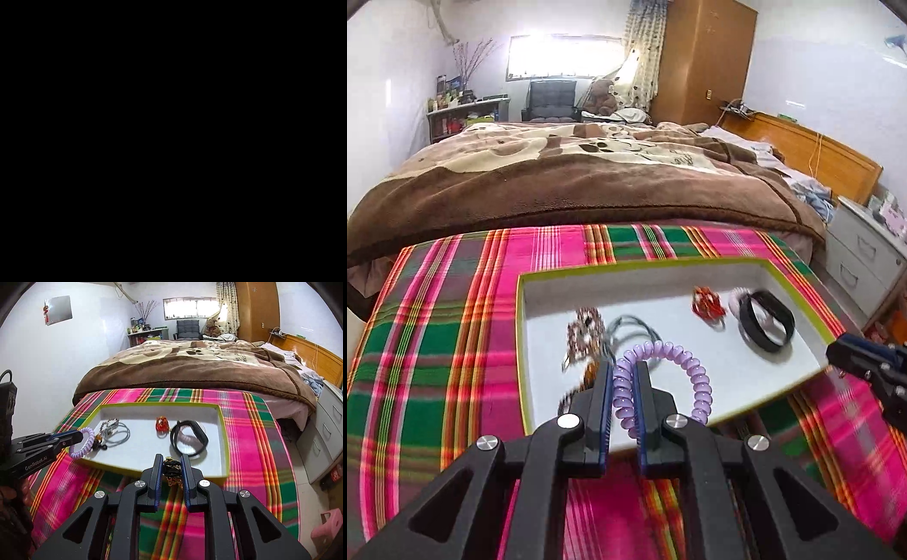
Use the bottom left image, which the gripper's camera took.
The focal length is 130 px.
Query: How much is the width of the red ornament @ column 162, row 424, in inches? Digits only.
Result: 1.0
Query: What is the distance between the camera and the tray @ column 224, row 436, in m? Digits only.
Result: 0.195
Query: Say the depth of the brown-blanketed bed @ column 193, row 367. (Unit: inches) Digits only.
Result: 26.3
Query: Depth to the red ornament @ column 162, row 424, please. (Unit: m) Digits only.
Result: 0.247
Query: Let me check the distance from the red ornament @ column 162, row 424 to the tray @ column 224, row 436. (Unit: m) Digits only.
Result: 0.114
